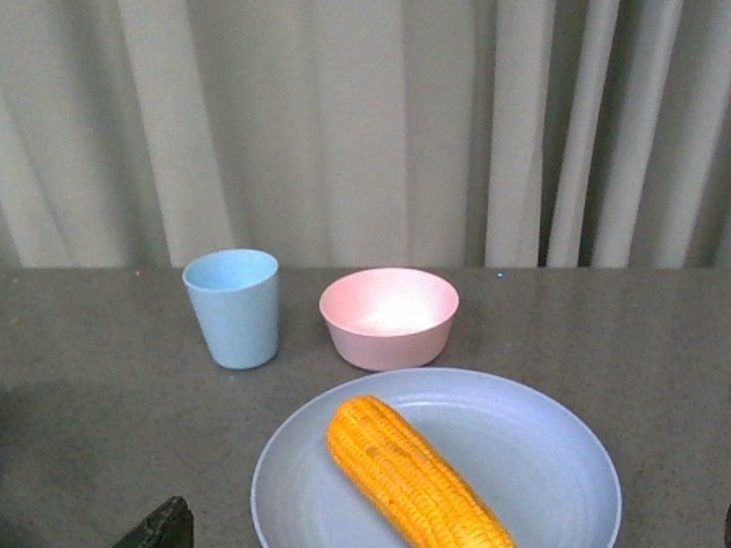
- How much approach distance remains between the fingertips and the corn at (394, 466)? (in metres) A rough figure will do.
- 0.23 metres
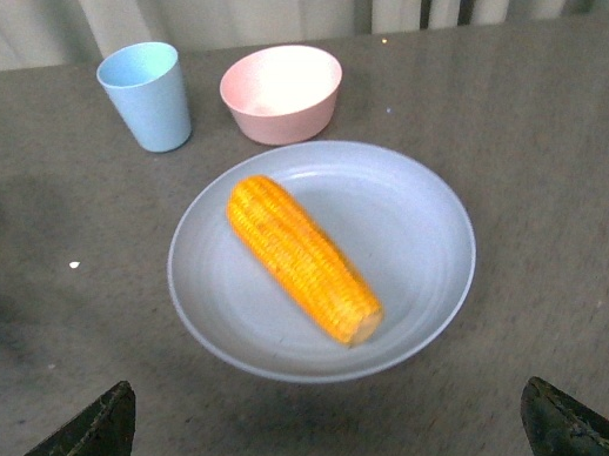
- How much approach distance remains between the fingertips and the cup at (145, 111)? (in metres) A rough figure will do.
- 0.38 metres
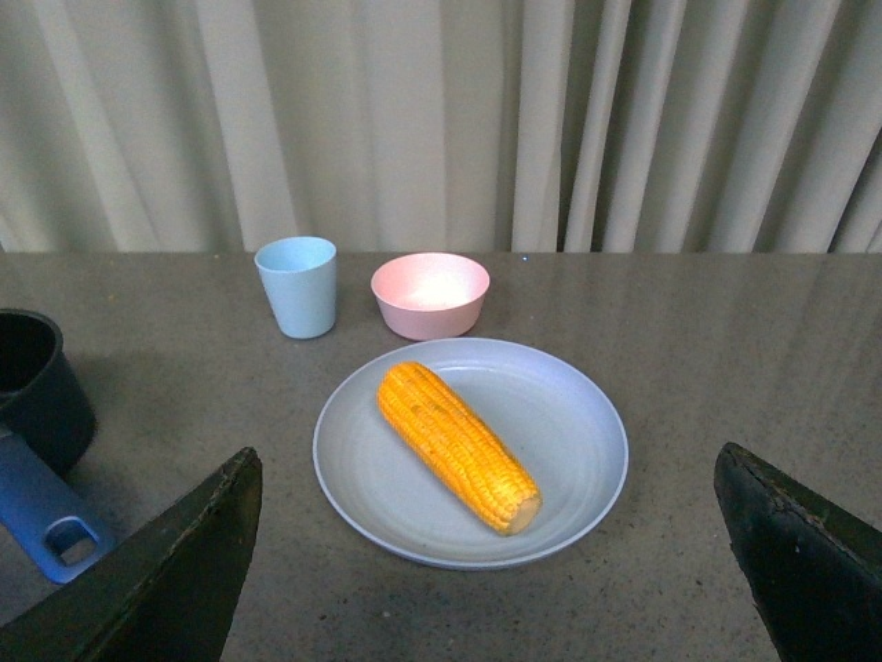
- How much approach distance remains between the fingertips and the corn at (433, 419)? (in metres) A rough figure will do.
- 0.23 metres
